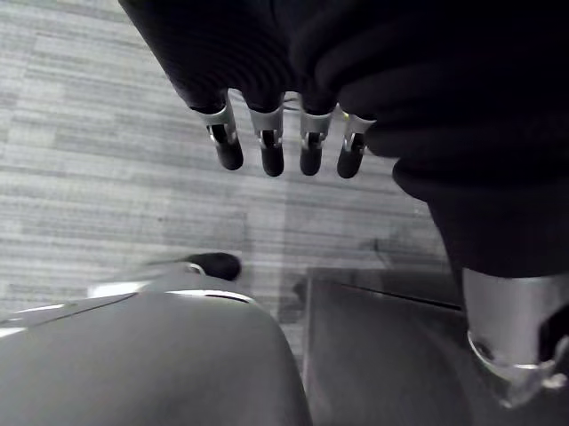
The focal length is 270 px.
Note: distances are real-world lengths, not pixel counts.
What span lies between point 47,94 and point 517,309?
0.744 metres

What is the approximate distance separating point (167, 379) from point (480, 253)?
0.410ft

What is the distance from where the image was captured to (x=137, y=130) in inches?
21.43

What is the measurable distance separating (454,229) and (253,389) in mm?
106

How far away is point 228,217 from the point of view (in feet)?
1.849

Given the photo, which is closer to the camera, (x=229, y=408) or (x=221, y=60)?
(x=221, y=60)

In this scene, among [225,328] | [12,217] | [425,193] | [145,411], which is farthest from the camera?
[12,217]

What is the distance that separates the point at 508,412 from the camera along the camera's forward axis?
11.2cm

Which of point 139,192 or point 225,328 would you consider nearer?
point 225,328

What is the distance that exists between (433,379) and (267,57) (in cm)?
18.5

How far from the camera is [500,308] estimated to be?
7.9 centimetres

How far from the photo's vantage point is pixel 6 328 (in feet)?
0.474

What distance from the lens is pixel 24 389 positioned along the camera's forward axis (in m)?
0.095

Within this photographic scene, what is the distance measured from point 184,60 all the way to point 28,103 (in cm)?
66.1

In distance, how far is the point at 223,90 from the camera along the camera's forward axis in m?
0.096

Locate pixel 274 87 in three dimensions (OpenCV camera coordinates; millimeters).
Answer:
(-6, -43, 87)

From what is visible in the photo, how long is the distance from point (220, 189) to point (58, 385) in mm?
488

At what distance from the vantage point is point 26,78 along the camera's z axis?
0.510 meters

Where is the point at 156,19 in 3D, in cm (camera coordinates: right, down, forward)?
(-3.2, -4.7, 6.3)

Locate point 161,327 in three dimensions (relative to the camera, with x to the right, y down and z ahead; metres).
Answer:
(-0.073, 0.060, 0.151)

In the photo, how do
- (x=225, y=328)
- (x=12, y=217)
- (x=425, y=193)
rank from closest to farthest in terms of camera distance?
(x=425, y=193)
(x=225, y=328)
(x=12, y=217)

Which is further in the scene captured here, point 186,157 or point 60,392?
point 186,157

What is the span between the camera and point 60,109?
1.699 feet
